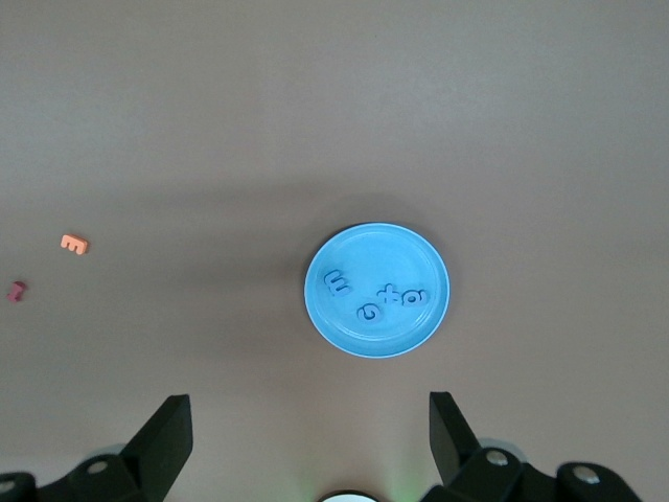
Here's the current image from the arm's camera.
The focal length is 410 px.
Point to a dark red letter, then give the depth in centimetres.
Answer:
(18, 292), 59.6 cm
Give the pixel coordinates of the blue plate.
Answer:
(376, 246)
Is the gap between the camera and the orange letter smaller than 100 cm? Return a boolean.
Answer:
True
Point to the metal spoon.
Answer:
There isn't a metal spoon in this view.
